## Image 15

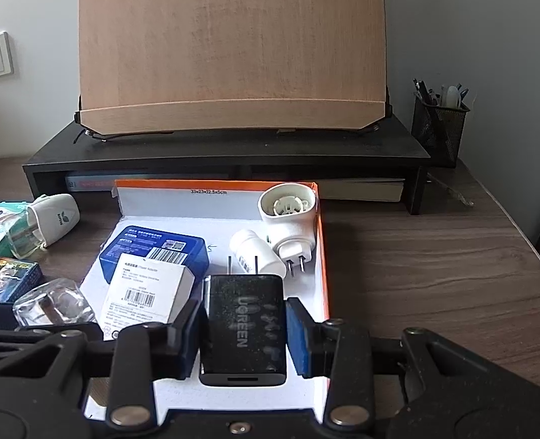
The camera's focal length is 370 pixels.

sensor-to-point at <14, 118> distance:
581 mm.
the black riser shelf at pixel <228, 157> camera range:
400 mm.
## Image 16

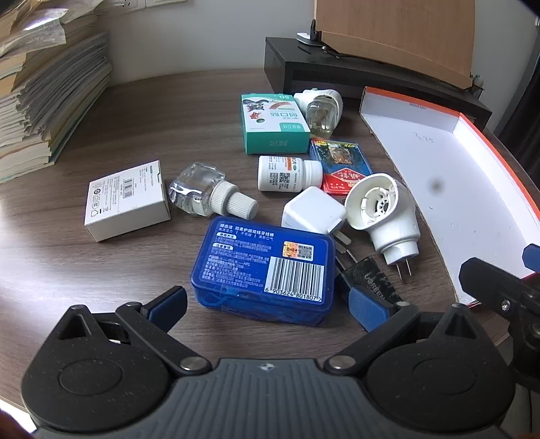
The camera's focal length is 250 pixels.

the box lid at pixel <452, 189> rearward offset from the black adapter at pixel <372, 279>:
101 mm.
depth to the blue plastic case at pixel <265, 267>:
154 mm.
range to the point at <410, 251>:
176 mm.
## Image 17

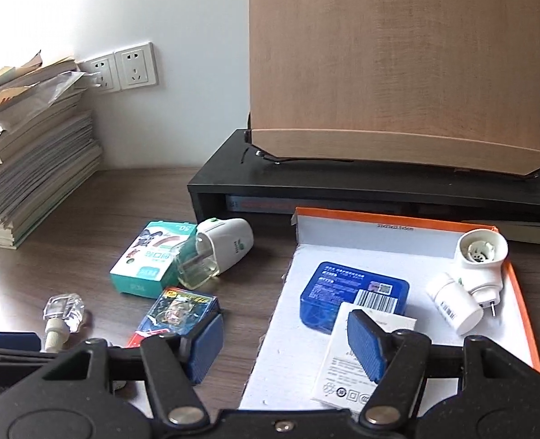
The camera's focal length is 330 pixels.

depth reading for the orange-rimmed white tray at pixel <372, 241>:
369 mm.
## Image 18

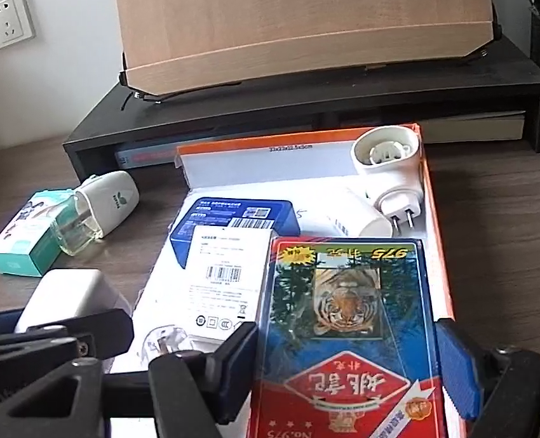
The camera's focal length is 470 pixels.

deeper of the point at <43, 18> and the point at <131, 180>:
The point at <43, 18>.
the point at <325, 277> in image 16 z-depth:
153 mm.
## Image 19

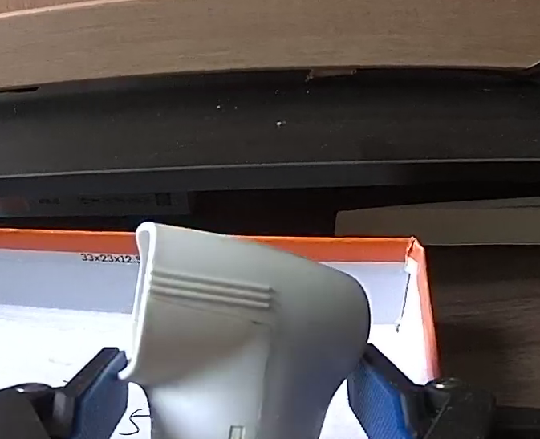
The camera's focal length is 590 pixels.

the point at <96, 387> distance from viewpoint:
107 mm.
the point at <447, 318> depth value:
259 mm.
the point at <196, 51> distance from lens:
252 mm.
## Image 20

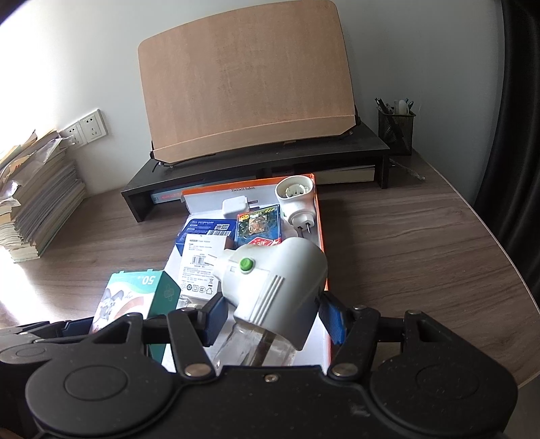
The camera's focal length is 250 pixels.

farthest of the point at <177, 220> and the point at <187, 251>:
The point at <177, 220>.
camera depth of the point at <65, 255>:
445 mm.
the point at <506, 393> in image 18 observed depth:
71 mm.
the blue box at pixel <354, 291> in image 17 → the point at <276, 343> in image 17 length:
84 mm.
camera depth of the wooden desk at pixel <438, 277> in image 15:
349 mm.
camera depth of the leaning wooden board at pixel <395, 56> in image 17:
348 mm.
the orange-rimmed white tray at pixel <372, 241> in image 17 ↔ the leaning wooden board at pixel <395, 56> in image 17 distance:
224 mm.
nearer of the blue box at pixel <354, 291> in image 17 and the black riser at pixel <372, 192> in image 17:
The blue box.
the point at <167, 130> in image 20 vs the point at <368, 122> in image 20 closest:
The point at <167, 130> in image 20.
